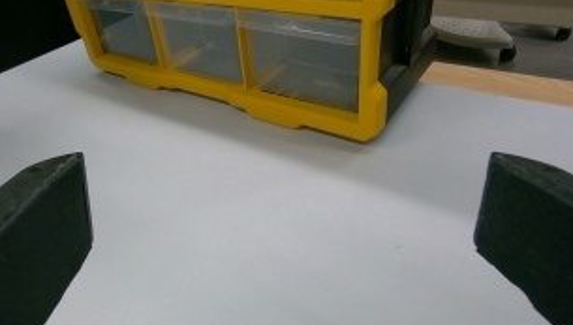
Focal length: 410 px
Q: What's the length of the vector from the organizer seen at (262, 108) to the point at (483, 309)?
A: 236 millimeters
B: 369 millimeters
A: A: 236 millimeters
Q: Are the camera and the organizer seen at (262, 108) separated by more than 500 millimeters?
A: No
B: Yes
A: A: No
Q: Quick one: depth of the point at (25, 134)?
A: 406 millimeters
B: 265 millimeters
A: A: 406 millimeters
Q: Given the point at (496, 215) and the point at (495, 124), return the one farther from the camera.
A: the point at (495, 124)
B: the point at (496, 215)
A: A: the point at (495, 124)
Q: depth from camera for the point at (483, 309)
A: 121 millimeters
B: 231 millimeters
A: B: 231 millimeters
